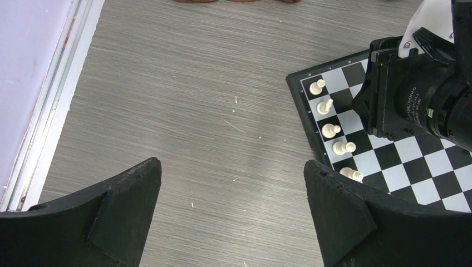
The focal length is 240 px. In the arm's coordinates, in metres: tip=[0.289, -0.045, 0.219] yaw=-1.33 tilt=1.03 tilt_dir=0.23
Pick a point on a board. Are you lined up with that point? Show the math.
Board: pixel (417, 167)
Where the gripper would land if it went straight down: (230, 169)
Gap right in the image ≈ 0.261 m
Gap up in the image ≈ 0.003 m
Image right, in the arm's axes = (cos(yaw), sin(yaw)) = (cos(-1.33), sin(-1.33)) = (0.238, -0.971)
Image up, in the arm's axes = (-sin(yaw), cos(yaw)) = (0.971, 0.238)
Move = gap right · image right + gap up · image up = 0.261 · (0.238, -0.971) + 0.003 · (0.971, 0.238) = (0.065, -0.253) m
Goal = tip + move = (0.289, -0.045) + (0.065, -0.253) = (0.354, -0.298) m
Distance to move = √(0.065² + (-0.253)²) = 0.261 m
Lined up (within 0.02 m)? 0.261 ≥ 0.02, so no
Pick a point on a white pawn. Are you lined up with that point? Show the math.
White pawn: pixel (343, 147)
Where the gripper would land if it went straight down: (230, 169)
Gap right in the image ≈ 0.153 m
Gap up in the image ≈ 0.029 m
Image right, in the arm's axes = (cos(yaw), sin(yaw)) = (cos(-1.33), sin(-1.33)) = (0.238, -0.971)
Image up, in the arm's axes = (-sin(yaw), cos(yaw)) = (0.971, 0.238)
Move = gap right · image right + gap up · image up = 0.153 · (0.238, -0.971) + 0.029 · (0.971, 0.238) = (0.065, -0.142) m
Goal = tip + move = (0.289, -0.045) + (0.065, -0.142) = (0.354, -0.187) m
Distance to move = √(0.065² + (-0.142)²) = 0.156 m
Lined up (within 0.02 m)? 0.156 ≥ 0.02, so no
